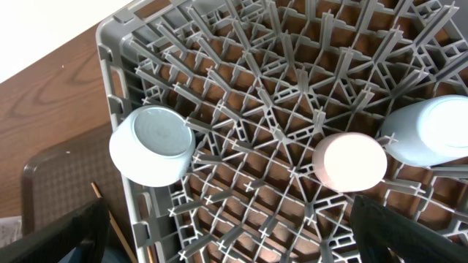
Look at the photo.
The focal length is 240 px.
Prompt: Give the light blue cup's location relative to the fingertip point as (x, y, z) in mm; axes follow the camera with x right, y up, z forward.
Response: (183, 40, 123)

